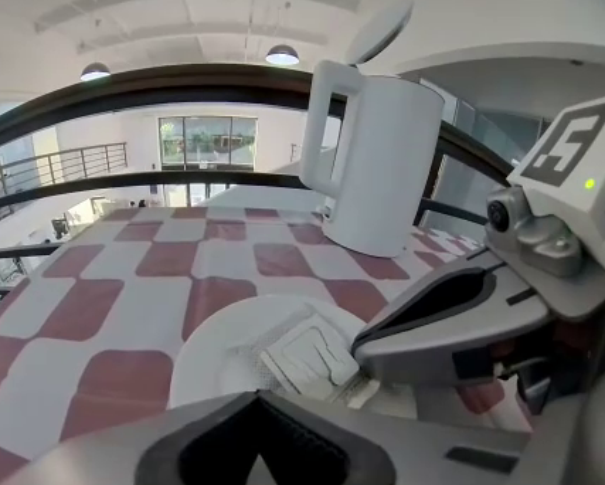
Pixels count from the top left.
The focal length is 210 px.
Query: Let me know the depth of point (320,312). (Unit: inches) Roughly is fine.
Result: Approximately 7 in.
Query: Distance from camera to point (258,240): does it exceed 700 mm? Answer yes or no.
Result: no
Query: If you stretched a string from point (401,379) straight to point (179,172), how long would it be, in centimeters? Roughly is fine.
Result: 53 cm
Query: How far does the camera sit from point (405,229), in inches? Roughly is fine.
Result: About 13 in.
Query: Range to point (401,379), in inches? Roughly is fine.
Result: Around 4 in.
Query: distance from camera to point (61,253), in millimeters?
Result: Its depth is about 178 mm.
